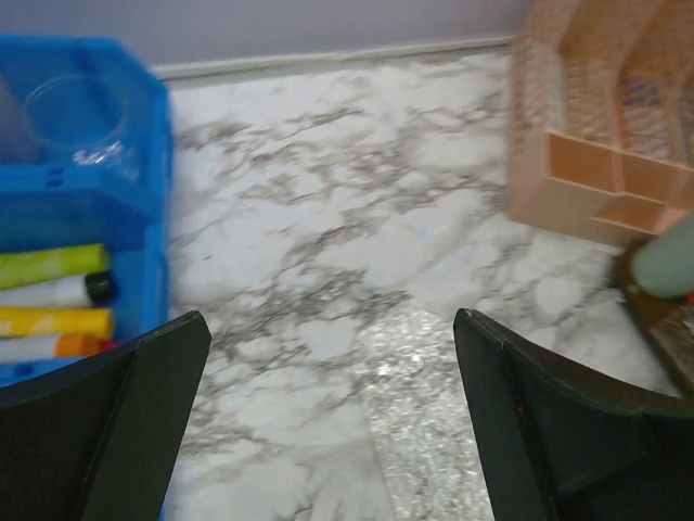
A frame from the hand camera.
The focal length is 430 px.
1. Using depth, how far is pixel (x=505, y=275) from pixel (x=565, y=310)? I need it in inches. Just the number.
3.0
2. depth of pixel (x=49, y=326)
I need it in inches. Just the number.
13.4
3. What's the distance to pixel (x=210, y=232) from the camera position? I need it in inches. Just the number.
17.5
